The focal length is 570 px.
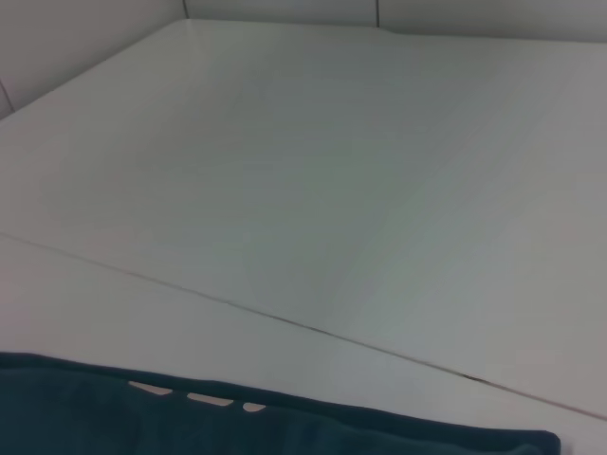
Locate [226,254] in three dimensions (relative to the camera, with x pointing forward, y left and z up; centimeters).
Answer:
(49.7, 7.2, -2.2)

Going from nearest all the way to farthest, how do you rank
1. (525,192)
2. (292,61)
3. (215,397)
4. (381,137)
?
(215,397), (525,192), (381,137), (292,61)

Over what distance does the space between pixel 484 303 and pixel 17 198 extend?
19.58 inches

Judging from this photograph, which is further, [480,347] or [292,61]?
[292,61]

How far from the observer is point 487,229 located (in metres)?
0.475

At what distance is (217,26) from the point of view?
3.506ft

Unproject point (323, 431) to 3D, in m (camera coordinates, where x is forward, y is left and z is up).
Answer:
(0.337, -0.009, -0.118)

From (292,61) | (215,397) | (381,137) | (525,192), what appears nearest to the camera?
(215,397)

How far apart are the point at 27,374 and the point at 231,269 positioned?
0.165 meters

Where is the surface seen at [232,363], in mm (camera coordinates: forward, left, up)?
(394, 52, -92)

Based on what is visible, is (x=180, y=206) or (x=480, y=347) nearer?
(x=480, y=347)

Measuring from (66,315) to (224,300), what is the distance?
127mm

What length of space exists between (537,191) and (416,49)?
36.2 cm

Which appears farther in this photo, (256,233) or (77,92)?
(77,92)

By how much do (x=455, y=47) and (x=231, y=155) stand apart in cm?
35.3

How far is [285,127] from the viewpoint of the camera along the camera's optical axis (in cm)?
68.5

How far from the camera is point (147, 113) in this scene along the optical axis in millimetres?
778

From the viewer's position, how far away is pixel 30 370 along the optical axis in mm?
405

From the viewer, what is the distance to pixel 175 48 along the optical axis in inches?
39.10

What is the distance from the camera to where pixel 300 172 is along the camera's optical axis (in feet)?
1.943

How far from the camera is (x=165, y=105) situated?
0.791 metres

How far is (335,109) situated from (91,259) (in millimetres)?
337

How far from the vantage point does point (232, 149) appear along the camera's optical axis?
65.7cm
